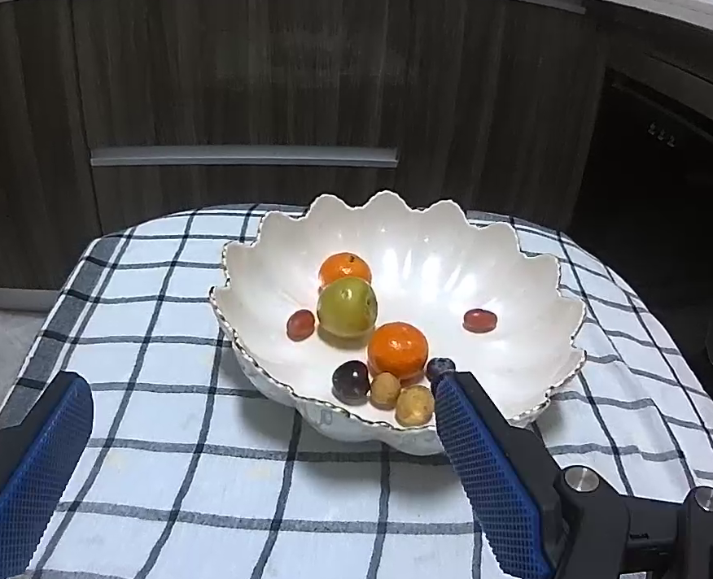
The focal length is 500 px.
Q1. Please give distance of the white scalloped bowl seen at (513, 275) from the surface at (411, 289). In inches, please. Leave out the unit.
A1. 3.8

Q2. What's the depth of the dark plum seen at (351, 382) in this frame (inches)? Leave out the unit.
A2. 13.4

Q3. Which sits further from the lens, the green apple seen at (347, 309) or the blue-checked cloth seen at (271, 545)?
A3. green apple

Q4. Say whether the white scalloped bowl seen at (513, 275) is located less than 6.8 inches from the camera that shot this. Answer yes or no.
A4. no

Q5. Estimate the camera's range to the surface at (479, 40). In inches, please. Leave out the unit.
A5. 31.4

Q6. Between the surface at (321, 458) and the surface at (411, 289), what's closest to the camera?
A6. surface at (321, 458)

